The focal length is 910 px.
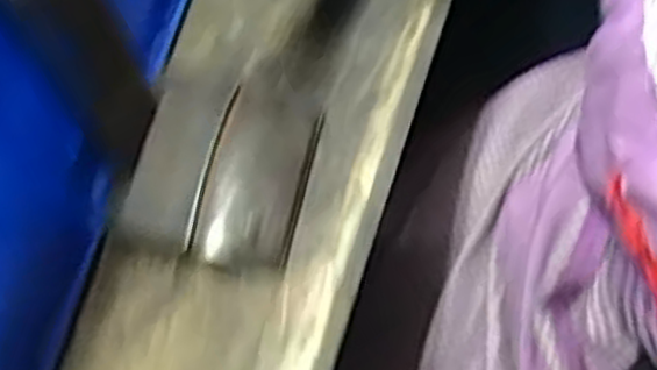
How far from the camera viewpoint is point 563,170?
54.3cm

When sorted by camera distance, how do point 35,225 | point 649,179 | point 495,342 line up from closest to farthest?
point 649,179 → point 35,225 → point 495,342

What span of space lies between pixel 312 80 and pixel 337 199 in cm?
7.7

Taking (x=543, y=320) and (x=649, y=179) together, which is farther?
(x=543, y=320)

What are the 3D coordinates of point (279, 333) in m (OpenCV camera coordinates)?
(-0.024, 0.074, 0.463)

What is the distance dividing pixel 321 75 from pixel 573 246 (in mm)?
170

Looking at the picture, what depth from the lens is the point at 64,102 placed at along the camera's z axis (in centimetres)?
45.5

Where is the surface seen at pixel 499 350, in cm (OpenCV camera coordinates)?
(11.2, 10.8, 61.1)

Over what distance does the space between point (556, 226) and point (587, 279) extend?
42mm

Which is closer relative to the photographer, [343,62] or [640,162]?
[640,162]

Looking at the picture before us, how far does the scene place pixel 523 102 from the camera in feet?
2.145

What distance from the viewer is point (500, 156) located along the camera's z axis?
641mm

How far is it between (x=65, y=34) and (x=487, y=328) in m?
0.340

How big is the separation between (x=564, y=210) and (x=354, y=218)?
0.135 m

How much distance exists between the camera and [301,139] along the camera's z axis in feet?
1.632

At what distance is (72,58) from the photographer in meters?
0.451

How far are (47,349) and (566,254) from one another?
276mm

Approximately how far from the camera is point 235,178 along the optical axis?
1.556ft

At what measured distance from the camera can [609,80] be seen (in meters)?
0.335

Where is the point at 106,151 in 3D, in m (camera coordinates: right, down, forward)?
(-0.120, -0.018, 0.495)

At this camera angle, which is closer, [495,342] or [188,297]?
[188,297]

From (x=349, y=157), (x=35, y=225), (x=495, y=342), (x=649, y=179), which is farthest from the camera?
(x=495, y=342)

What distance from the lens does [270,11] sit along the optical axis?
55.8cm
